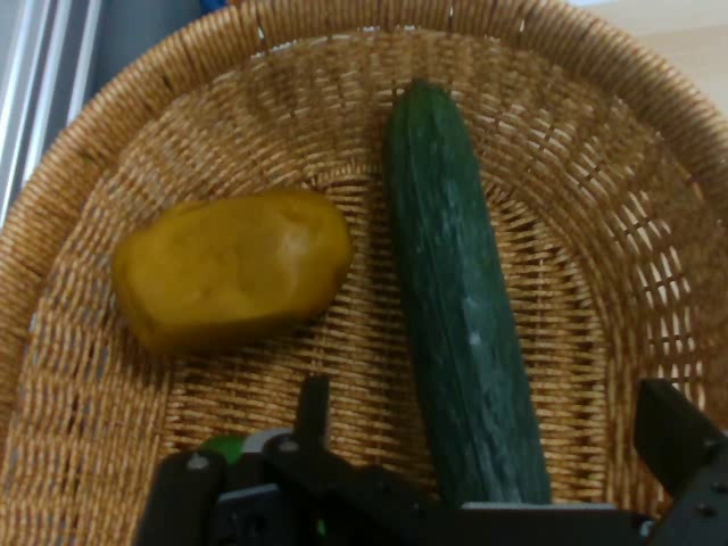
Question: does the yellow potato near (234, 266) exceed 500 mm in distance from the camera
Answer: Nope.

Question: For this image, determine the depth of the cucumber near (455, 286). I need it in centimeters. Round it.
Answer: Looks like 23 cm.

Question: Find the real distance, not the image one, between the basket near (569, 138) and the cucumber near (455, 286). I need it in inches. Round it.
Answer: I get 3 in.

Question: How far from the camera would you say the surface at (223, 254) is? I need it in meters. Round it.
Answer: It's roughly 0.25 m from the lens.

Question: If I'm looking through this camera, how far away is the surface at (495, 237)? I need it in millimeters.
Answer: It's 253 mm away.

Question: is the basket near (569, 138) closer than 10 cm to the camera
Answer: Nope.

